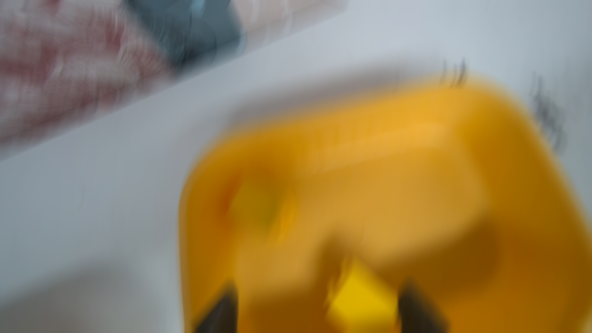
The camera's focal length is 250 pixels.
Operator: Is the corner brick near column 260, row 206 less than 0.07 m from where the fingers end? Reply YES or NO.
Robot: NO
